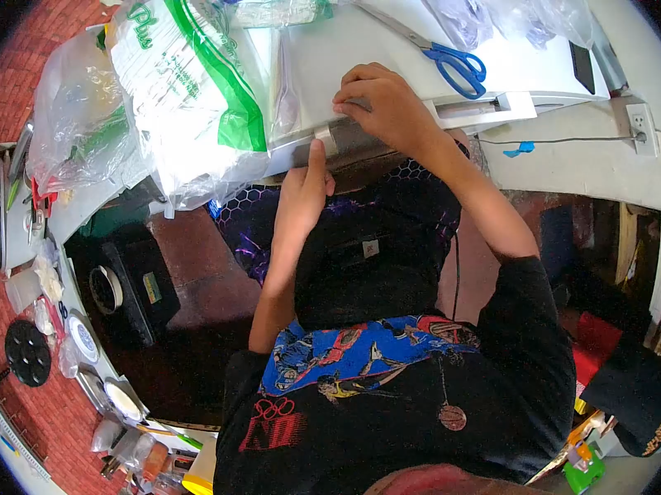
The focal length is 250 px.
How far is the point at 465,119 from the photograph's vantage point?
29.6 centimetres

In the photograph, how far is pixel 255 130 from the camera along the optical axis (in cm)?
26.4

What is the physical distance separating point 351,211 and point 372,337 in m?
0.268

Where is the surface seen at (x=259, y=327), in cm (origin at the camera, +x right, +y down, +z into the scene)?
(-10.1, 11.3, 33.8)

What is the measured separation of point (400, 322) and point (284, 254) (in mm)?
183

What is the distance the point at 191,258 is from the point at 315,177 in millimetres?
1236

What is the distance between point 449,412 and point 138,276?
1287 millimetres

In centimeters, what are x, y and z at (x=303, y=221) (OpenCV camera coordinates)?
(-3.1, -2.9, 29.1)

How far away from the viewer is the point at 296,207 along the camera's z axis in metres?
0.287

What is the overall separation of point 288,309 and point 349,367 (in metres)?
0.139

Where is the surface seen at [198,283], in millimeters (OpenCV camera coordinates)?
(-738, 198, 1268)

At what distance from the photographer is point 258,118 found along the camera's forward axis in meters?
0.257

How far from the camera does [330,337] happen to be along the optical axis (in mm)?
318

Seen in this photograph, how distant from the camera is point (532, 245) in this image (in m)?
0.280

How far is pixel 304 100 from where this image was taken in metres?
0.281

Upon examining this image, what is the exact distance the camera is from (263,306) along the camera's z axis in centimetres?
33.2

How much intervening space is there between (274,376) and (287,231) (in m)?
0.173

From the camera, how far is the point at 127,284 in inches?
34.94
